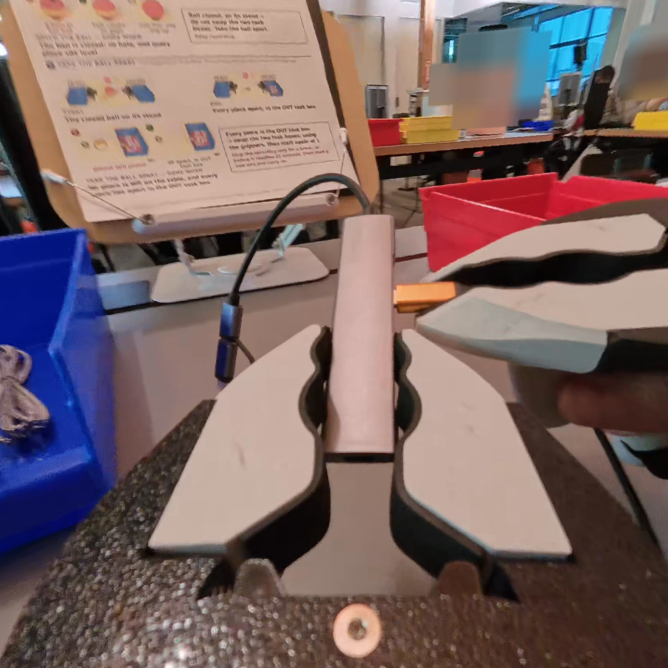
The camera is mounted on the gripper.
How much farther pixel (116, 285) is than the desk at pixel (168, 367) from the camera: 8.3 inches.
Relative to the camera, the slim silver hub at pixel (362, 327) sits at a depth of 5.0 inches.
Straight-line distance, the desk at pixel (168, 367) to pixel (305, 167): 10.5 inches.
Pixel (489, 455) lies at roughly 3.0 inches from the camera.
